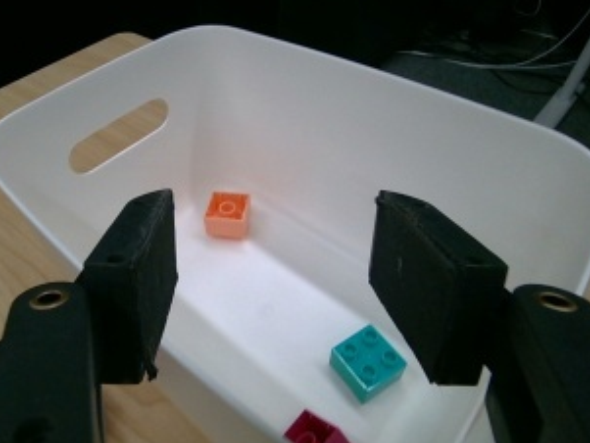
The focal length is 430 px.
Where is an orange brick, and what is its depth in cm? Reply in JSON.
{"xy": [230, 214], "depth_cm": 33.3}
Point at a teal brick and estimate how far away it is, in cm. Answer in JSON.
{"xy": [367, 361], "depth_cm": 24.8}
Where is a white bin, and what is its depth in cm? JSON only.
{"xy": [510, 159], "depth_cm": 20.6}
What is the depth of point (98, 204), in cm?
30.1
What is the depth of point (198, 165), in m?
0.36
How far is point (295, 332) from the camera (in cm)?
28.9
